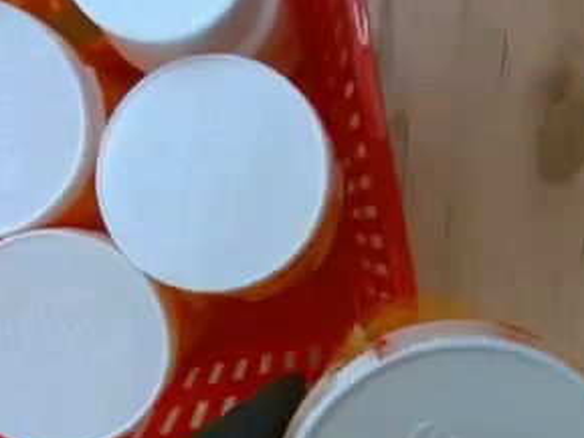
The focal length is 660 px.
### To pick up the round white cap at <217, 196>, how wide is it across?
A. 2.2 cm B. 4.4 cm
B

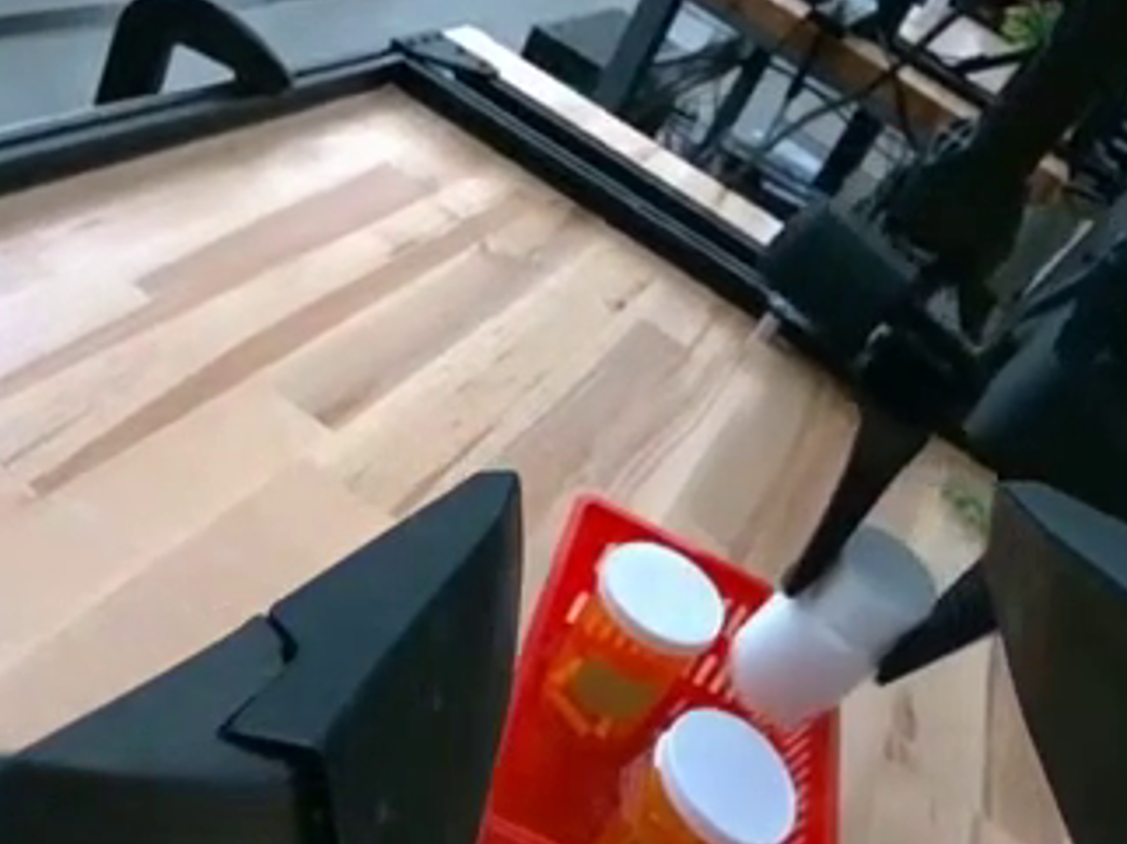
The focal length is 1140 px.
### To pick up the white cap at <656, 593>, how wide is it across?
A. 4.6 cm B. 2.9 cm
A

